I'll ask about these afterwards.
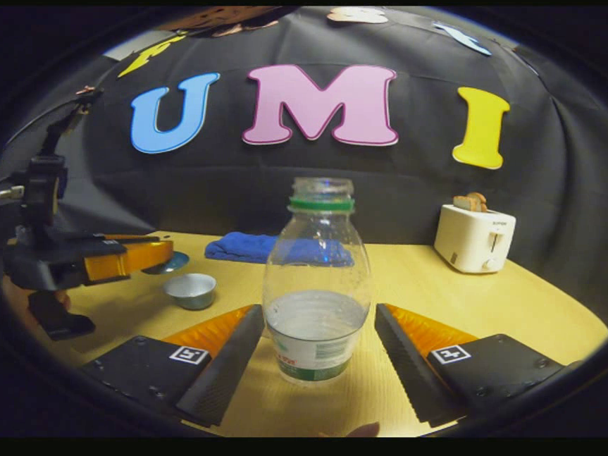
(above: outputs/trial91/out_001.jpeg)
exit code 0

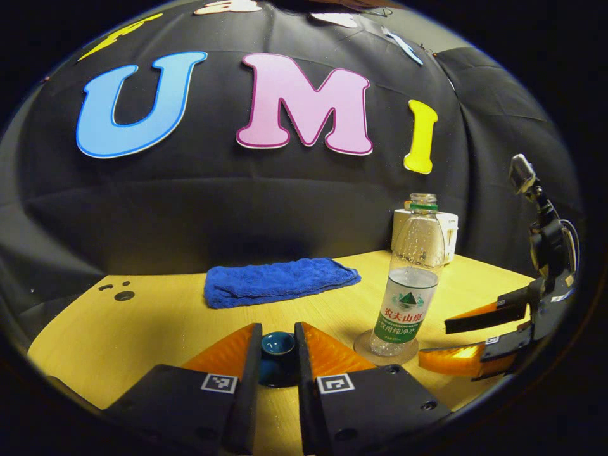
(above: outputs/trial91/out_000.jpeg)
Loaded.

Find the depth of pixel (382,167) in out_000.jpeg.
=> 0.510 metres.
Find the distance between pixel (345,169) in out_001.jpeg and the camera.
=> Somewhere near 0.556 metres.
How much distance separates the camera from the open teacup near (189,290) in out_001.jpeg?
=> 0.310 metres or so.
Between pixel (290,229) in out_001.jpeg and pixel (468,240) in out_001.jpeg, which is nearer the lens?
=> Should be pixel (290,229) in out_001.jpeg.
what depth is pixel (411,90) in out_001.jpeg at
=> Roughly 0.435 metres.
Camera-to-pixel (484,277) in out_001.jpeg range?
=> About 0.386 metres from the camera.
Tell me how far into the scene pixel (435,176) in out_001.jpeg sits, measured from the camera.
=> It's roughly 0.530 metres from the lens.
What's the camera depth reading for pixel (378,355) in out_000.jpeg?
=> 0.200 metres, roughly.
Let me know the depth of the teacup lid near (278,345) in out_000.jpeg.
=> Close to 0.115 metres.
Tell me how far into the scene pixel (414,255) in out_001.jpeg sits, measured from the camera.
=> That's 0.561 metres.
